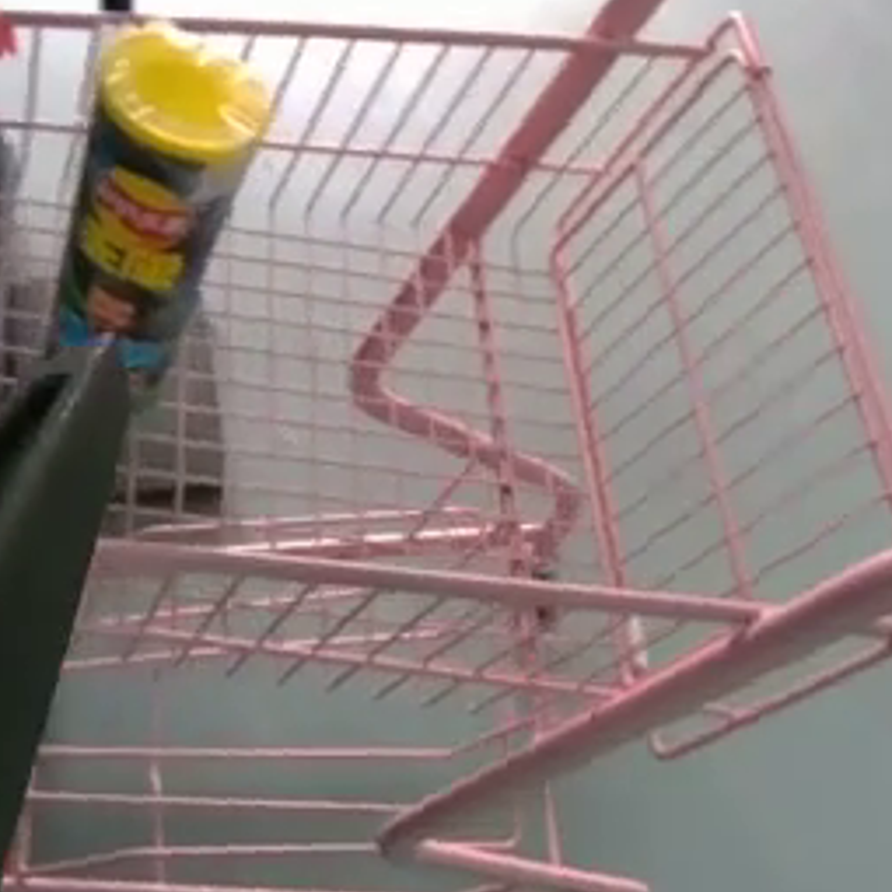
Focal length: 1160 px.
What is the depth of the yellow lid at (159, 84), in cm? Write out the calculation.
Real size: about 6.7 cm
Opposite edges: (103, 54), (256, 138)
Size in pixels = sqrt((256 - 103)^2 + (138 - 54)^2) = 175 px
Depth = focal length * real size / size in pixels = 1160 * 6.7 / 175 = 44.4 cm
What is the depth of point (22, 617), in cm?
9.5
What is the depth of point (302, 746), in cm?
113.4
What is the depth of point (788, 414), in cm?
155.7
